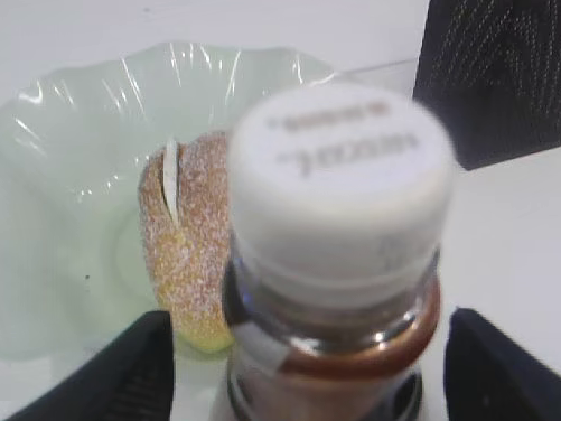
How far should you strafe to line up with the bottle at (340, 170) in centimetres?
right by 0.3
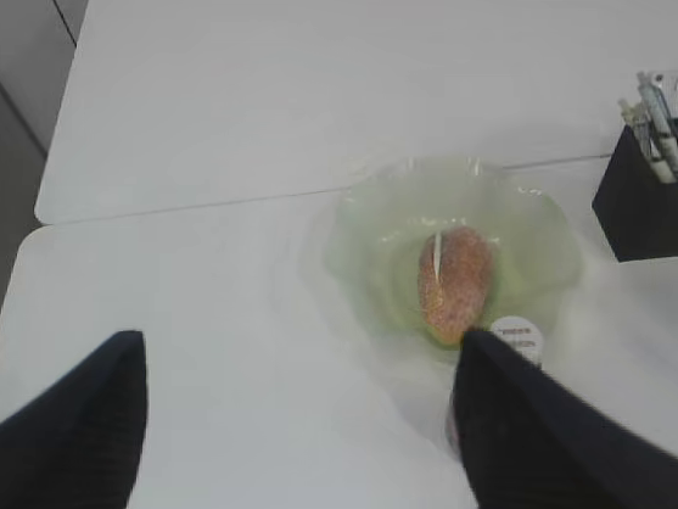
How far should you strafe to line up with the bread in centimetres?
right by 13.3
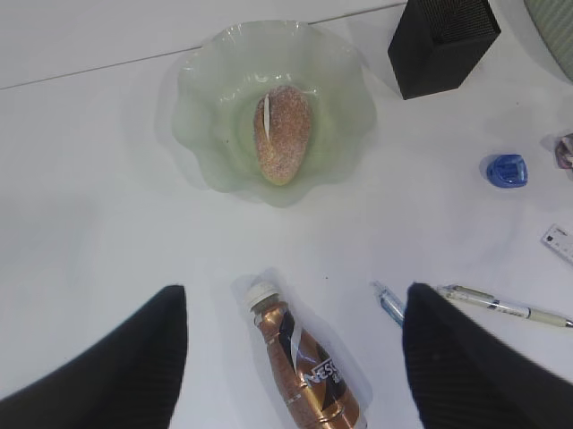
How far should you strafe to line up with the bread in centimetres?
left by 1.0
